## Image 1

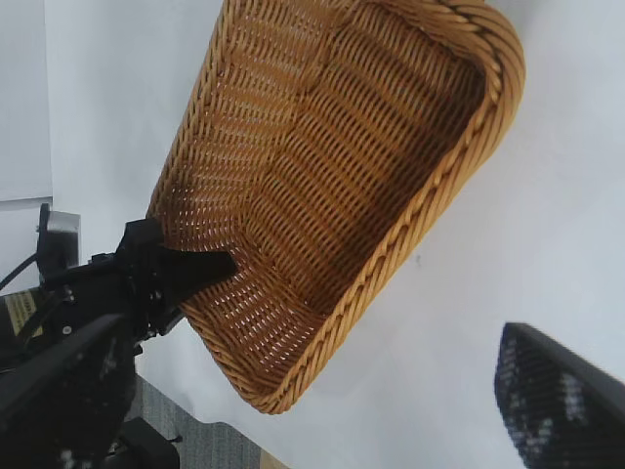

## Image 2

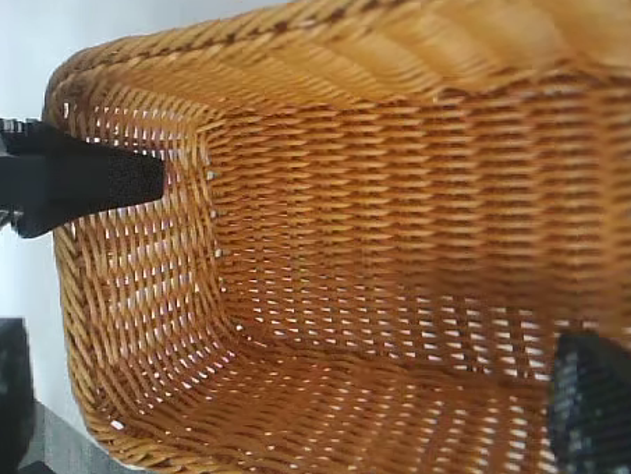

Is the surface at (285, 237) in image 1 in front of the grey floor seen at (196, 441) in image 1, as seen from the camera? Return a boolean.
true
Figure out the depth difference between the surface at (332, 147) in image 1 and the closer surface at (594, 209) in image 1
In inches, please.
4.0 inches
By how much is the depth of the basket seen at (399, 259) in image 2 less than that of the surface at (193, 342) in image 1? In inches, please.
6.6 inches
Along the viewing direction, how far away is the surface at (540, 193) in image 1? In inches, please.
11.3 inches
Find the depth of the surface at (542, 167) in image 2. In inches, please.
11.6 inches
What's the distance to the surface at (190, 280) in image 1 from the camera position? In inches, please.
13.8 inches
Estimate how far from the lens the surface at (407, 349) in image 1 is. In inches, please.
13.8 inches
